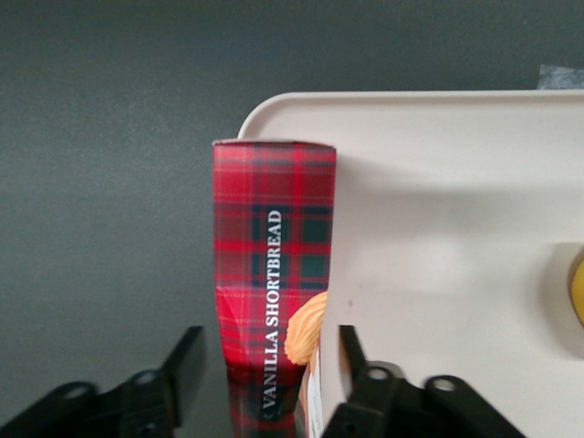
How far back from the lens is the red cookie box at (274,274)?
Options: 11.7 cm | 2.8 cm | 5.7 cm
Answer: 11.7 cm
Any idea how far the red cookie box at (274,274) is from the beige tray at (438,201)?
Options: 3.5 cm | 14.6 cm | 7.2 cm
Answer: 14.6 cm
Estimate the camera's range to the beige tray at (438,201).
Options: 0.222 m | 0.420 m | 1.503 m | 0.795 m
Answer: 0.222 m
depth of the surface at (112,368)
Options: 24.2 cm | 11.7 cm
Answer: 24.2 cm
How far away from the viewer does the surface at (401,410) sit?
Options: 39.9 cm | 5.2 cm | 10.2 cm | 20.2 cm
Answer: 10.2 cm
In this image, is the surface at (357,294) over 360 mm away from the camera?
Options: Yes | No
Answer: No
